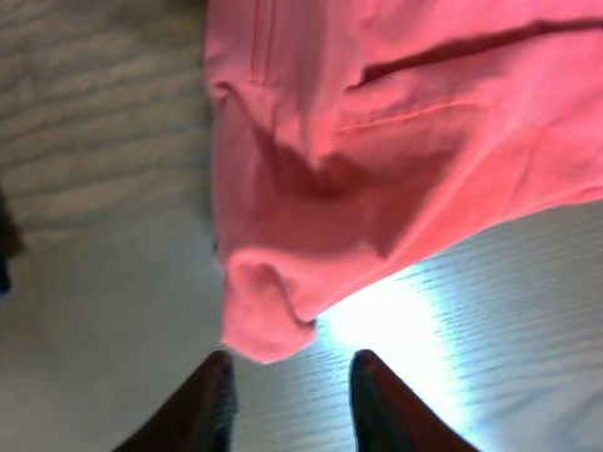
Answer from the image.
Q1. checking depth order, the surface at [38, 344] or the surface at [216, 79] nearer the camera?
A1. the surface at [216, 79]

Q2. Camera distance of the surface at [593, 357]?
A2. 22.9 centimetres

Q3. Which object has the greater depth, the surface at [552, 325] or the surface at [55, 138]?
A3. the surface at [552, 325]

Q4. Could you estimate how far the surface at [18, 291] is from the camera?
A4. 21.0 centimetres

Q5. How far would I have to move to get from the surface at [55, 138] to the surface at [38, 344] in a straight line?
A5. 11.7 centimetres

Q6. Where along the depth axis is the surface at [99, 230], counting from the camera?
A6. 19.9 centimetres

